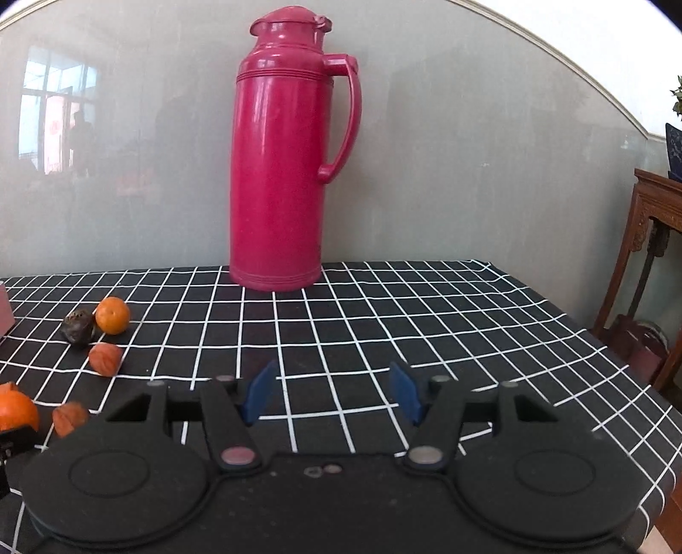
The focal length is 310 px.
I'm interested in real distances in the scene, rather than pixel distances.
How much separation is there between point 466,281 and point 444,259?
0.109m

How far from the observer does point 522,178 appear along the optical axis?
557mm

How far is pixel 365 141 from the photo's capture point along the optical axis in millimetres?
464

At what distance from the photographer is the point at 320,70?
0.307 metres

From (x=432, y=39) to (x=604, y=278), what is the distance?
3.036ft

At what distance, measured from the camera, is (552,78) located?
471 millimetres

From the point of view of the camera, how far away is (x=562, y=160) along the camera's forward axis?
1.847ft

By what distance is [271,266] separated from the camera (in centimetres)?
39.3

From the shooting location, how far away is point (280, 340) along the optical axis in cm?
30.7

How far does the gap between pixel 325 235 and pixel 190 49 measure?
0.381 metres

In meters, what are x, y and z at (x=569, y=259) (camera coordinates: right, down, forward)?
(0.647, -0.083, 0.690)

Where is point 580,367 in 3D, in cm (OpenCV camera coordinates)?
(28.4, 8.9, 27.5)

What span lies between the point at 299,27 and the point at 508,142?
0.456 metres

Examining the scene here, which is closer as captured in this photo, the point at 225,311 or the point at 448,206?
the point at 225,311

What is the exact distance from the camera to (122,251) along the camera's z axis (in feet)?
1.423

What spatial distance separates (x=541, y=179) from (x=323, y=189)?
525 millimetres

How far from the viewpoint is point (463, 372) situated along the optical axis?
277 mm

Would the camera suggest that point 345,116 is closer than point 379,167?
Yes

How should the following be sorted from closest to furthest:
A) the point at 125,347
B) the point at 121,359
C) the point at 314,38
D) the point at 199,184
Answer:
the point at 121,359
the point at 125,347
the point at 314,38
the point at 199,184

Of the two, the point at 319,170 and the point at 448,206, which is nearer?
the point at 319,170

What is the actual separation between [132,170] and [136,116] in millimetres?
86

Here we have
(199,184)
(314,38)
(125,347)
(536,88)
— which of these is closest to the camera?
(125,347)

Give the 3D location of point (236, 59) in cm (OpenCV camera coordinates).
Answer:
(-14.4, -34.2, 36.2)
